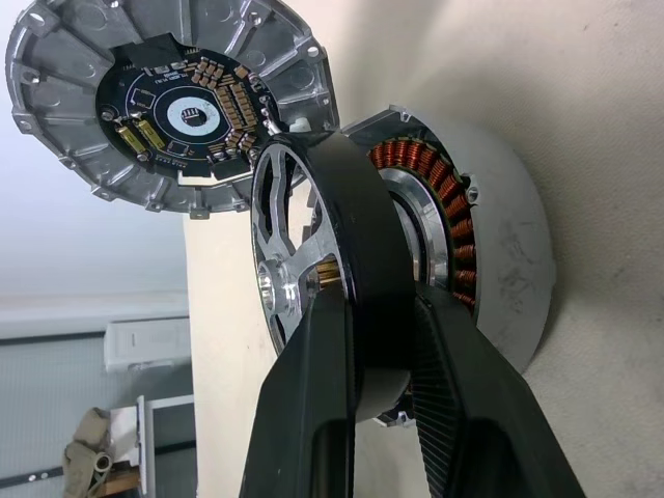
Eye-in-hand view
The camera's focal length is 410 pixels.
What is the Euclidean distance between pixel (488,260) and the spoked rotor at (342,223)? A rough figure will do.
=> 34 mm.
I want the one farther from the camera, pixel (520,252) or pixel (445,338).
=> Pixel (520,252).
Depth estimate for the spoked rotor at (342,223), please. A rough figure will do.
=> 83 mm.
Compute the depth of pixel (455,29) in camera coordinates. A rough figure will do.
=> 134 mm.
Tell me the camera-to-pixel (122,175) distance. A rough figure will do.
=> 137 mm.
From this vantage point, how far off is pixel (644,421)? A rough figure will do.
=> 87 mm.
